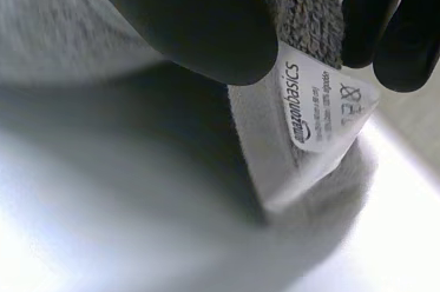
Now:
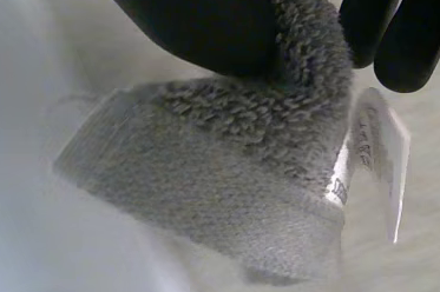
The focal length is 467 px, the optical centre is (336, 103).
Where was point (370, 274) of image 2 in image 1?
out of view
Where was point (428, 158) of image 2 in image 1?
out of view
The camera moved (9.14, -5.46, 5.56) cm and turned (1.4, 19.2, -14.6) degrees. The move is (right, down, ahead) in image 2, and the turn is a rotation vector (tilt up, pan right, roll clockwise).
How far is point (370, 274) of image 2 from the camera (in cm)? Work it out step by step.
Same point in image 1: out of view, so can't triangulate
Depth by eye ≈ 50.5 cm
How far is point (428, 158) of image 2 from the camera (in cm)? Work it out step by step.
Same point in image 1: out of view, so can't triangulate
Depth by eye ≈ 51.3 cm
